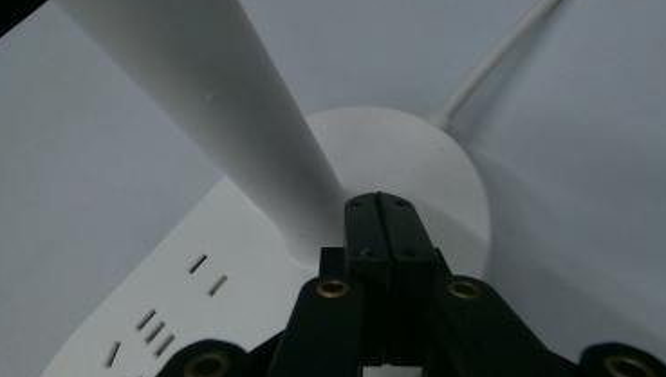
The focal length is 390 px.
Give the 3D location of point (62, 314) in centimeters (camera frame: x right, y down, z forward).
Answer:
(-12.9, 6.0, 18.4)

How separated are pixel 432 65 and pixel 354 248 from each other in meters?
0.139

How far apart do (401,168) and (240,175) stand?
6.1 cm

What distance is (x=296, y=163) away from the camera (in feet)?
0.291

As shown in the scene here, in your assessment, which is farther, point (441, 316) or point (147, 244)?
point (147, 244)

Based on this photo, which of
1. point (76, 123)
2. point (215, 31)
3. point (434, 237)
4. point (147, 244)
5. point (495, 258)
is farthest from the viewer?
point (76, 123)

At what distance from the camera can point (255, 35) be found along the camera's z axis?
70 millimetres

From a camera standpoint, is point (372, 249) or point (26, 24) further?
point (26, 24)

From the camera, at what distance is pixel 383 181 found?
129mm

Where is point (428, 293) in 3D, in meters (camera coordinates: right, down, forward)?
(0.018, 0.019, 0.072)

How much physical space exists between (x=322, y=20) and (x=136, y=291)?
0.178 meters

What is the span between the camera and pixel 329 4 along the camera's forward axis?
24.0 cm

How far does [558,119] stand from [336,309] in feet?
0.442

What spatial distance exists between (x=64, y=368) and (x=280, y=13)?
21.8 cm

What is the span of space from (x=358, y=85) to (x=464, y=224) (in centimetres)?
10.8

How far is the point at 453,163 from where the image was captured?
0.412 feet

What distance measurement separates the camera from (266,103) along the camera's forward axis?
0.074 metres

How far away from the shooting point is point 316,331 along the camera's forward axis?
0.189 feet

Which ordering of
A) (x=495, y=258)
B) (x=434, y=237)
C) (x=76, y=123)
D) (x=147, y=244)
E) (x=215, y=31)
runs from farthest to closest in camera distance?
(x=76, y=123), (x=147, y=244), (x=495, y=258), (x=434, y=237), (x=215, y=31)

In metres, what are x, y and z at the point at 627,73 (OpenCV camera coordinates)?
(0.116, -0.045, 0.153)

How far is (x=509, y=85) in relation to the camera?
16.9 centimetres

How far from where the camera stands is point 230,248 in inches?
5.28
